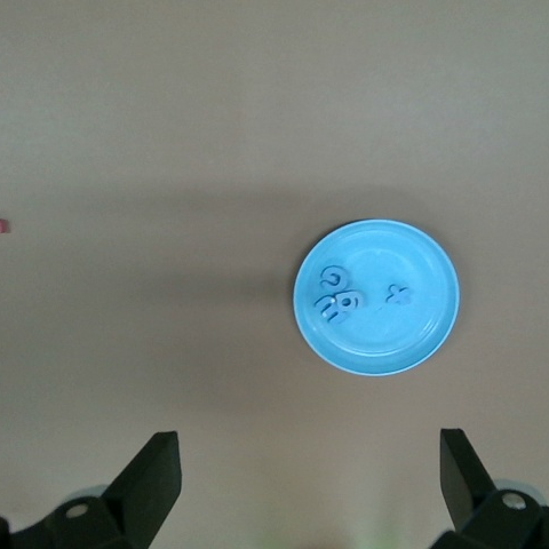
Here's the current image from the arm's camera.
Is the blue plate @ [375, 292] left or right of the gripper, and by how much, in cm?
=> Laterally, the blue plate @ [375, 292] lies away from the gripper tips by 6.0 centimetres right.
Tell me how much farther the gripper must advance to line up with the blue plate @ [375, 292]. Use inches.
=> The approach depth from the fingertips to the blue plate @ [375, 292] is about 15.2 inches.
